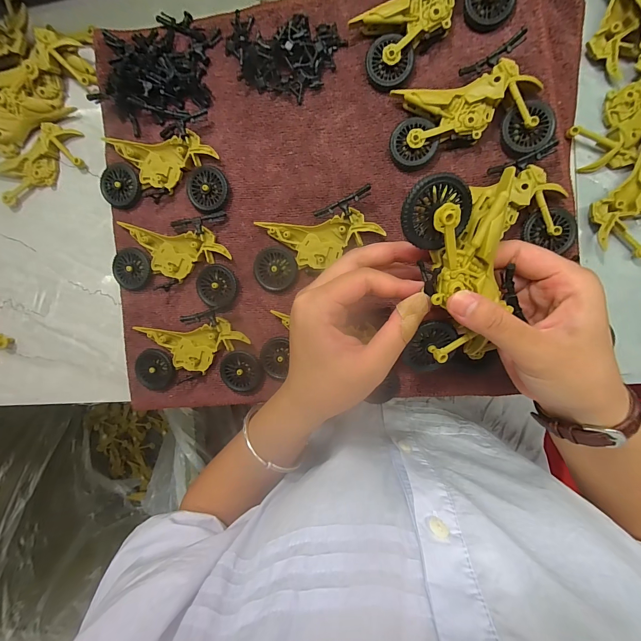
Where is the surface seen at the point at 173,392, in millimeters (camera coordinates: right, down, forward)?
(-137, 67, 300)

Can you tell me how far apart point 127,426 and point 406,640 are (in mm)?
793

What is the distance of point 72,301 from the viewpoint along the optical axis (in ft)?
1.035

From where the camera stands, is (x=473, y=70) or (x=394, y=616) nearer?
(x=394, y=616)

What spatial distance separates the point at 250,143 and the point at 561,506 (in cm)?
35.2

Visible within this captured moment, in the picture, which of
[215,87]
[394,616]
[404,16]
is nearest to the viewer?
[394,616]

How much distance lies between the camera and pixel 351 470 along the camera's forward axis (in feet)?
0.723

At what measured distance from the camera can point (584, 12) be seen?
243 mm

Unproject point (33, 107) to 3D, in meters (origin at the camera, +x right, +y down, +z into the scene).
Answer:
(-0.257, -0.191, 0.288)

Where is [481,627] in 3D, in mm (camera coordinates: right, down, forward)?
(73, 140, 146)

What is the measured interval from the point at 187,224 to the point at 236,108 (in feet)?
0.355

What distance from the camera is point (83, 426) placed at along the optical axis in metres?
0.722

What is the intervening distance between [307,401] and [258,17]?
31.3 centimetres

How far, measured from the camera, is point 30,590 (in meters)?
0.532

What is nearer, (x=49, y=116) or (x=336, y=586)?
(x=336, y=586)

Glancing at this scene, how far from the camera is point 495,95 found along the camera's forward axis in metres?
0.235

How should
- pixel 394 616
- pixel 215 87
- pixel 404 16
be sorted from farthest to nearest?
1. pixel 215 87
2. pixel 404 16
3. pixel 394 616

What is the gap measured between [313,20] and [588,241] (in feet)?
0.942

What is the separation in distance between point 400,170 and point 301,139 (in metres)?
0.088

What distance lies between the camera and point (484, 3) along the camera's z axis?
0.243 m

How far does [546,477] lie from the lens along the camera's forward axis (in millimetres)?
235

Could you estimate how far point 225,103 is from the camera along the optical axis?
278 mm

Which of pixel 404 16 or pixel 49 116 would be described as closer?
pixel 404 16
